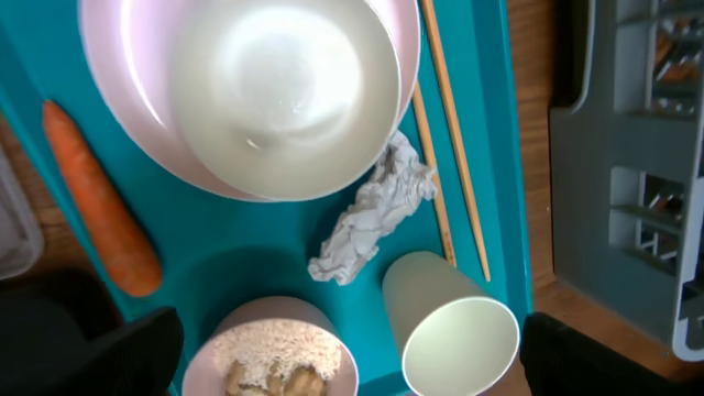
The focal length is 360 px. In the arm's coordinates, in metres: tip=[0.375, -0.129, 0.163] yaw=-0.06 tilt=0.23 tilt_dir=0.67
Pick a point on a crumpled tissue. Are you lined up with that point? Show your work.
Crumpled tissue: pixel (369, 215)
Spot straight below the gripper: (317, 199)
Error right in the image ≈ 0.033 m
Error up in the image ≈ -0.015 m
Image right, in the arm's axes = (cos(yaw), sin(yaw)) = (cos(-0.06), sin(-0.06)) = (0.998, -0.060)
Image up, in the arm's axes = (-sin(yaw), cos(yaw)) = (0.060, 0.998)
Move = error right × image right + error up × image up = 0.033 × (0.998, -0.060) + (-0.015) × (0.060, 0.998) = (0.032, -0.017) m
New position = tip + move = (0.375, -0.129) + (0.032, -0.017) = (0.407, -0.146) m
Distance to move = √(0.032² + (-0.017)²) = 0.036 m
Lined up (within 0.02 m)? 0.036 ≥ 0.02, so no
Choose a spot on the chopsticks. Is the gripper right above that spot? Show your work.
Chopsticks: pixel (455, 143)
Spot straight below the gripper: (317, 199)
Error right in the image ≈ 0.104 m
Error up in the image ≈ 0.022 m
Image right, in the arm's axes = (cos(yaw), sin(yaw)) = (cos(-0.06), sin(-0.06)) = (0.998, -0.060)
Image up, in the arm's axes = (-sin(yaw), cos(yaw)) = (0.060, 0.998)
Move = error right × image right + error up × image up = 0.104 × (0.998, -0.060) + 0.022 × (0.060, 0.998) = (0.105, 0.016) m
New position = tip + move = (0.375, -0.129) + (0.105, 0.016) = (0.480, -0.113) m
Distance to move = √(0.105² + 0.016²) = 0.106 m
Lined up (within 0.02 m)? 0.106 ≥ 0.02, so no
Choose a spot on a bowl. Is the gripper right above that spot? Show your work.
Bowl: pixel (279, 99)
Spot straight below the gripper: (317, 199)
Error right in the image ≈ -0.019 m
Error up in the image ≈ 0.053 m
Image right, in the arm's axes = (cos(yaw), sin(yaw)) = (cos(-0.06), sin(-0.06)) = (0.998, -0.060)
Image up, in the arm's axes = (-sin(yaw), cos(yaw)) = (0.060, 0.998)
Move = error right × image right + error up × image up = -0.019 × (0.998, -0.060) + 0.053 × (0.060, 0.998) = (-0.016, 0.054) m
New position = tip + move = (0.375, -0.129) + (-0.016, 0.054) = (0.359, -0.075) m
Distance to move = √((-0.016)² + 0.054²) = 0.056 m
Lined up (within 0.02 m)? 0.056 ≥ 0.02, so no
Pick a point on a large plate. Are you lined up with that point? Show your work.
Large plate: pixel (116, 105)
Spot straight below the gripper: (317, 199)
Error right in the image ≈ -0.110 m
Error up in the image ≈ 0.050 m
Image right, in the arm's axes = (cos(yaw), sin(yaw)) = (cos(-0.06), sin(-0.06)) = (0.998, -0.060)
Image up, in the arm's axes = (-sin(yaw), cos(yaw)) = (0.060, 0.998)
Move = error right × image right + error up × image up = -0.110 × (0.998, -0.060) + 0.050 × (0.060, 0.998) = (-0.107, 0.057) m
New position = tip + move = (0.375, -0.129) + (-0.107, 0.057) = (0.268, -0.072) m
Distance to move = √((-0.107)² + 0.057²) = 0.121 m
Lined up (within 0.02 m)? 0.121 ≥ 0.02, so no
